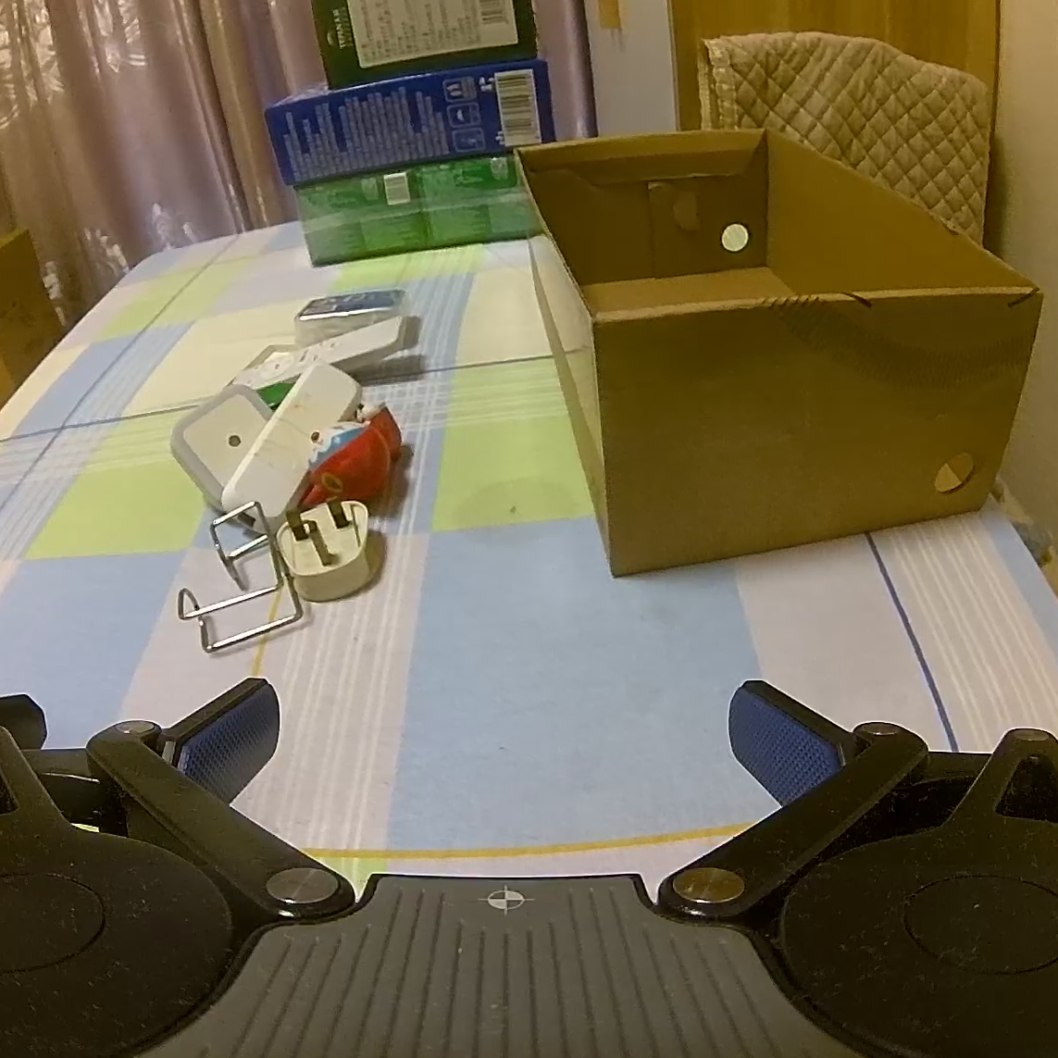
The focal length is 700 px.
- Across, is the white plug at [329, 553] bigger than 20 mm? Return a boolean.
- True
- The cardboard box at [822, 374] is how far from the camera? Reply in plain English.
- Depth: 249 mm.
